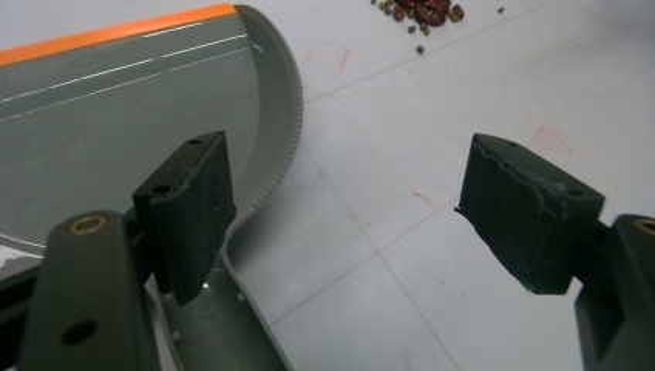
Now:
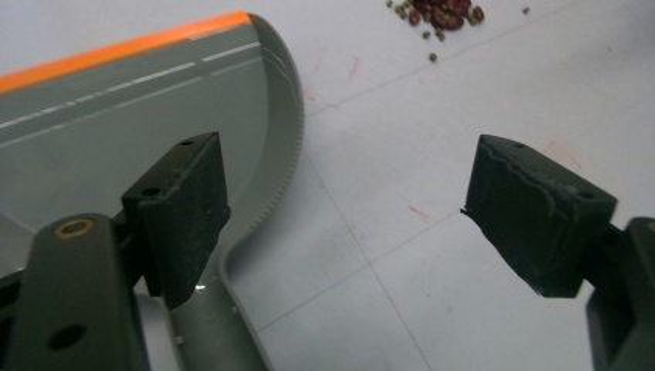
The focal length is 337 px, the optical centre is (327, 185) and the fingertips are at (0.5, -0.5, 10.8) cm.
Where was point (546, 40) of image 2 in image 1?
[522, 36]
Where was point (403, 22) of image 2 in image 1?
[389, 18]
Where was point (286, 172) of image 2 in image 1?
[284, 159]
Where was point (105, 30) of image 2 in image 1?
[82, 17]
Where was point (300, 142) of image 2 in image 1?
[299, 131]
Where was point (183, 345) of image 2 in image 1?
[180, 342]
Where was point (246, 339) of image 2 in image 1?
[259, 336]
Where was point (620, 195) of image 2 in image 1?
[606, 191]
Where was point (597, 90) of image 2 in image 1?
[574, 80]
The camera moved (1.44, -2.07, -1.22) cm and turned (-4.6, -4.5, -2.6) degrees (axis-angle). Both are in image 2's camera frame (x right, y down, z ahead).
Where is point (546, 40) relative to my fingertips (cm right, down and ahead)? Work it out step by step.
In image 1: (522, 36)
Lens distortion: small
With the camera's turn undone = (522, 36) rotated by (4.6, 4.5, 2.6) degrees = (576, 4)
Parallax in y = 4 - 40 = -36 px
Pixels from centre = 4 - 185 = -181 px
Depth = (focal length · move down - pixels from centre · move ahead) / parallax = (337 · (-2.07) - (-181) · (-1.22)) / (-36) = (-697.59 - 220.82) / (-36) = -918.41 / (-36) = 25.5 cm
Right of the camera ≈ 16.7 cm
Down from the camera ≈ -11.1 cm
Offset = (right, down, depth) - fingertips = (16.7, -11.1, 25.5) - (0.5, -0.5, 10.8) = (16.2, -10.6, 14.7) cm
Is that point where the fingertips would close? no
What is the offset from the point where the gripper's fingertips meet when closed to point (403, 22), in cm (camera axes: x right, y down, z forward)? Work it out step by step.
In image 1: (389, 18)
Lens distortion: small
With the camera's turn undone = (389, 18) rotated by (4.6, 4.5, 2.6) degrees = (429, -17)
Parallax in y = -17 - 22 = -39 px
Pixels from centre = -17 - 185 = -202 px
Depth = (focal length · move down - pixels from centre · move ahead) / parallax = (337 · (-2.07) - (-202) · (-1.22)) / (-39) = (-697.59 - 246.44) / (-39) = -944.03 / (-39) = 24.2 cm
Right of the camera = (x - centre x) · depth / focal length = (403 - 327) · 24.2 / 337 = 5.5 cm
Down from the camera = (y - centre y) · depth / focal length = (22 - 185) · 24.2 / 337 = -11.7 cm
Offset = (right, down, depth) - fingertips = (5.5, -11.7, 24.2) - (0.5, -0.5, 10.8) = (5.0, -11.2, 13.4) cm
Is that point where the fingertips would close? no
